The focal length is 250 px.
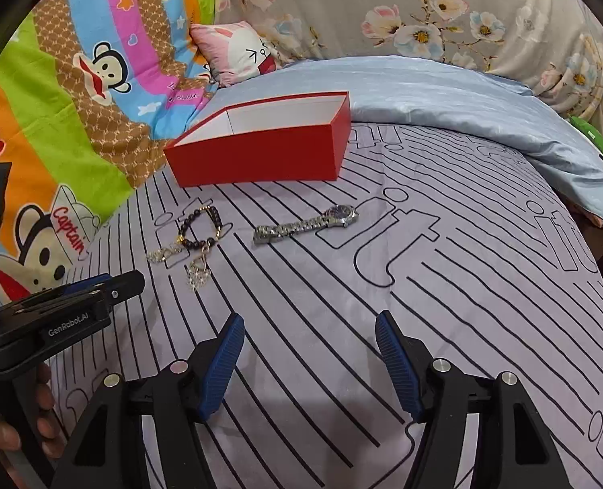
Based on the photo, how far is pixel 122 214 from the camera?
1.018 feet

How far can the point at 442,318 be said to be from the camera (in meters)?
0.139

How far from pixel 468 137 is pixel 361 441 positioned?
43.7 cm

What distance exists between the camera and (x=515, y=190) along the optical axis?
0.701 feet

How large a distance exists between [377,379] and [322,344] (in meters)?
0.041

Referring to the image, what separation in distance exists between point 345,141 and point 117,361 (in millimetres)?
361

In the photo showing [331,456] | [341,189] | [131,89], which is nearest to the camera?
[331,456]

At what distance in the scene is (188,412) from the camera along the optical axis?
0.189ft

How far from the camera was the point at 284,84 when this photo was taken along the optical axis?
2.001 feet

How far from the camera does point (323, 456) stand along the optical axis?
0.096 m

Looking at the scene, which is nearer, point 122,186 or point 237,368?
point 237,368

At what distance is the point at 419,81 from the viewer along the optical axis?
550 millimetres

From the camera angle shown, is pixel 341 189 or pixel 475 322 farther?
pixel 341 189

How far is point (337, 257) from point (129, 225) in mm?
286

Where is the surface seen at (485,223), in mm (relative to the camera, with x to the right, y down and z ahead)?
(172, -22, 187)

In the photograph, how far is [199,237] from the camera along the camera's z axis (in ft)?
0.778

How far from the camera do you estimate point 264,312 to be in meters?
0.167

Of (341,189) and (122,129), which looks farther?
(122,129)

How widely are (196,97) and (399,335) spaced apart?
2.358ft

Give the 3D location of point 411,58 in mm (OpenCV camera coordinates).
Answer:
(482, -848, 803)

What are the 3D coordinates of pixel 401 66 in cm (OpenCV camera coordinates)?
(39.0, -72.3, 75.3)

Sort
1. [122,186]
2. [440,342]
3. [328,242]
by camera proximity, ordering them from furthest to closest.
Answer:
[122,186] > [328,242] > [440,342]

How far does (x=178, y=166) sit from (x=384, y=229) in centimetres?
27.2
